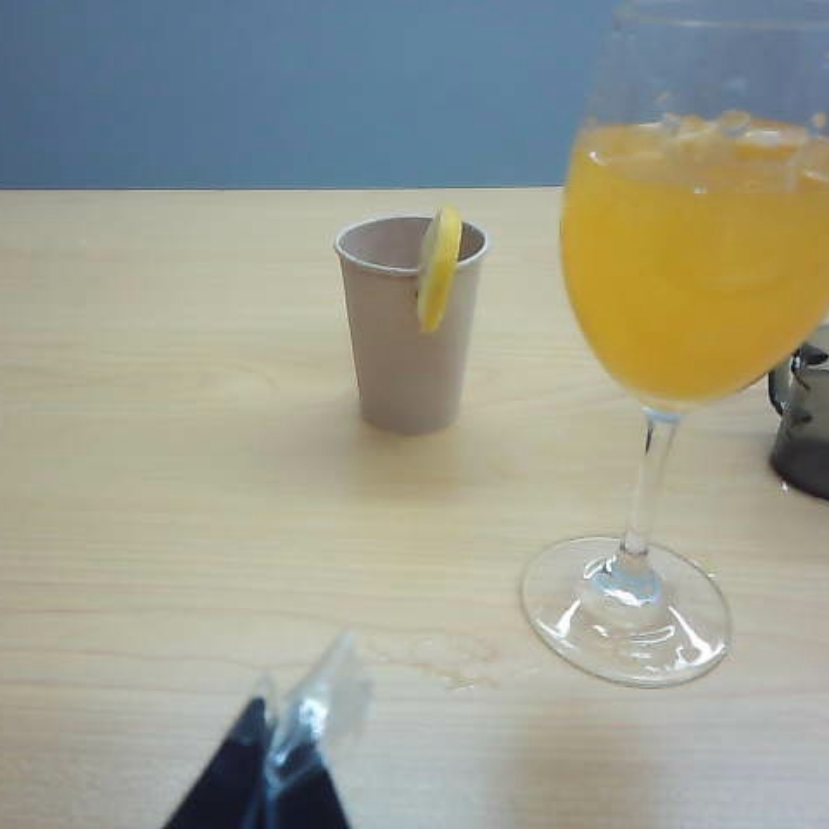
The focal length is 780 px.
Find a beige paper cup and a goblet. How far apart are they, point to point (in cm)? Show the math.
Beige paper cup: pixel (408, 329), depth ≈ 35.4 cm
Goblet: pixel (698, 346), depth ≈ 20.2 cm
Gap across the image ≈ 6.6 cm
Depth gap = 35.4 - 20.2 = 15.2 cm
Distance = sqrt(gap across the image^2 + depth gap^2) = sqrt(6.6^2 + 15.2^2) = 16.6 cm
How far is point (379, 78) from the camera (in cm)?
71.1
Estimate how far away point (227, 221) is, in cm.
69.0
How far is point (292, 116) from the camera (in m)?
0.736
